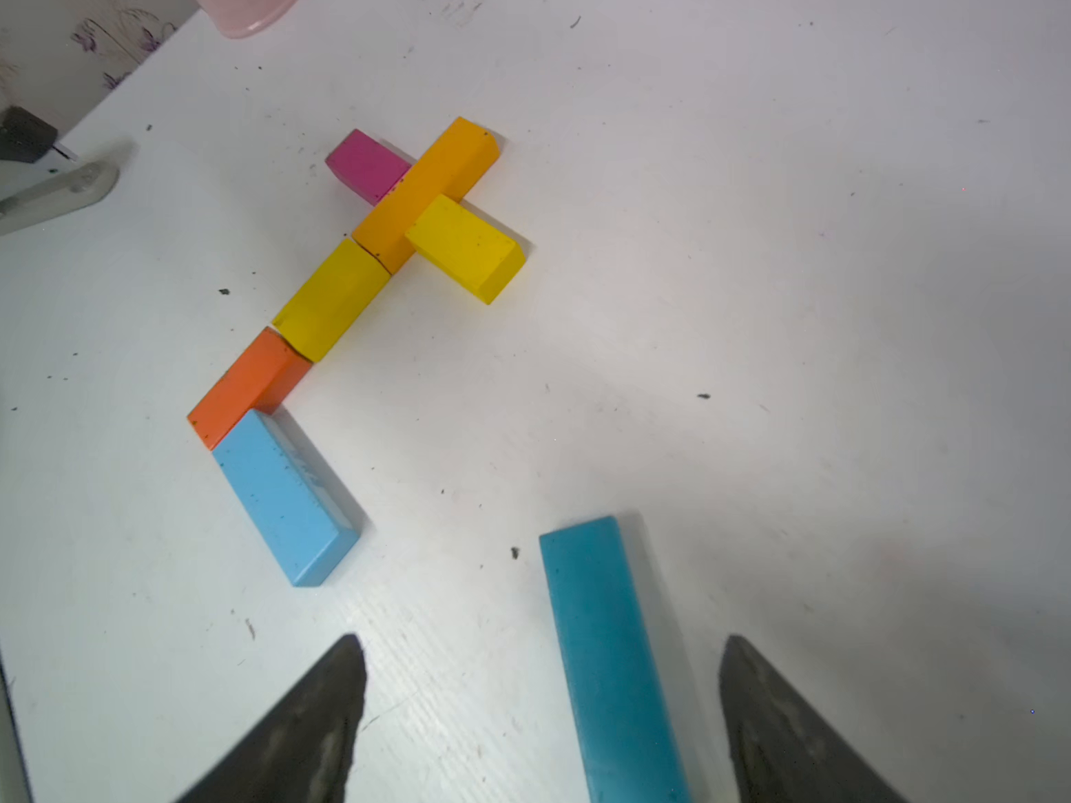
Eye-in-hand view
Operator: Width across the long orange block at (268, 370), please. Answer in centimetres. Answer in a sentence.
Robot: In reality, the long orange block at (268, 370) is 3.1 centimeters wide.
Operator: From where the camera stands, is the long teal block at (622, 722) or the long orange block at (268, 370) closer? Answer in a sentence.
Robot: Of the long teal block at (622, 722) and the long orange block at (268, 370), the one in front from the camera's view is the long teal block.
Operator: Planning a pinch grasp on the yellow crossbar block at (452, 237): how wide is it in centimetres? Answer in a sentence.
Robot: The true width of the yellow crossbar block at (452, 237) is 3.2 centimeters.
